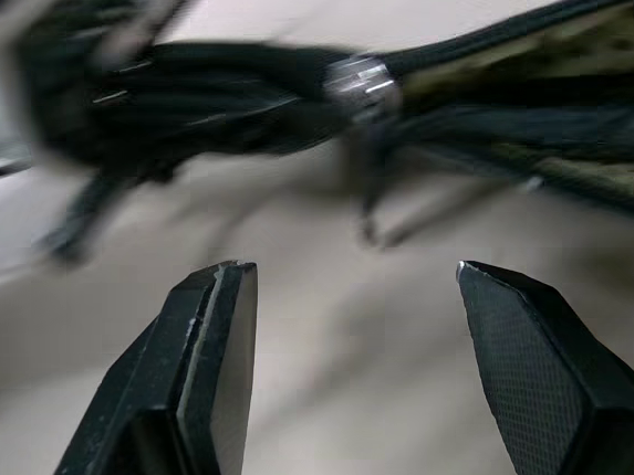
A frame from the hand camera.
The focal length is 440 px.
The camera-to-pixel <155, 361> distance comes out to 6 cm.
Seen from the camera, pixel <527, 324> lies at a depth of 7 cm.
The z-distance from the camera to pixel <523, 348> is 7 cm.
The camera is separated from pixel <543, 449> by 7 cm.
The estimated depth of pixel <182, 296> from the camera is 7 cm.
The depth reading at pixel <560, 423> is 6 cm.
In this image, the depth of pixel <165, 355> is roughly 6 cm.
